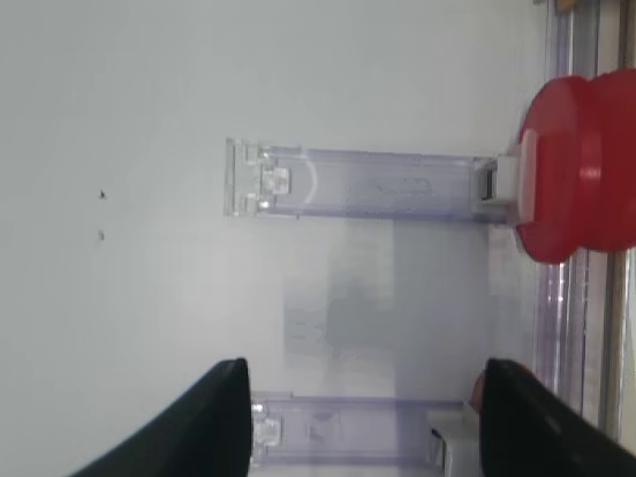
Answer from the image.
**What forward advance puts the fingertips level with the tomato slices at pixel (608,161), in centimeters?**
The forward offset of the tomato slices at pixel (608,161) from the gripper's fingertips along the gripper's axis is 13.6 cm.

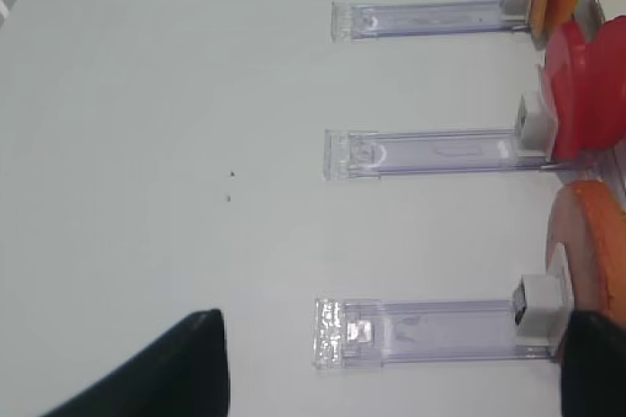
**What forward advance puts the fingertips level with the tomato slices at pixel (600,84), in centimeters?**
The forward offset of the tomato slices at pixel (600,84) from the gripper's fingertips along the gripper's axis is 24.7 cm.

